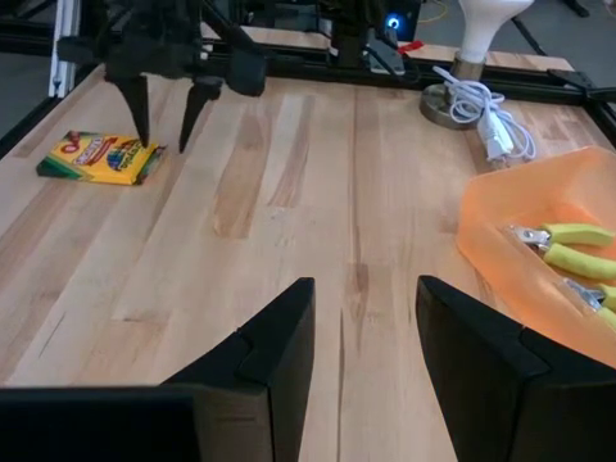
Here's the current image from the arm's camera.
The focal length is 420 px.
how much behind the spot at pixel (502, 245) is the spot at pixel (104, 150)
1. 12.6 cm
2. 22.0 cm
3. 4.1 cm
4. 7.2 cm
1.
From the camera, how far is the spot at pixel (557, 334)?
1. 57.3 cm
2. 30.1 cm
2.
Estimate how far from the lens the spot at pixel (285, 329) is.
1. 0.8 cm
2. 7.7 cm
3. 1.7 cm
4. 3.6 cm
2.
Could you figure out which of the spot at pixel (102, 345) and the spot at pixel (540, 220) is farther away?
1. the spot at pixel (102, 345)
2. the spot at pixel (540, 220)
2.
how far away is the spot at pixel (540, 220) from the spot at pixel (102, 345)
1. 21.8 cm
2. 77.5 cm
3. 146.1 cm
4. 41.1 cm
4.
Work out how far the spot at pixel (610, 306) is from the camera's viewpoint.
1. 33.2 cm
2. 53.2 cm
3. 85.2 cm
1.
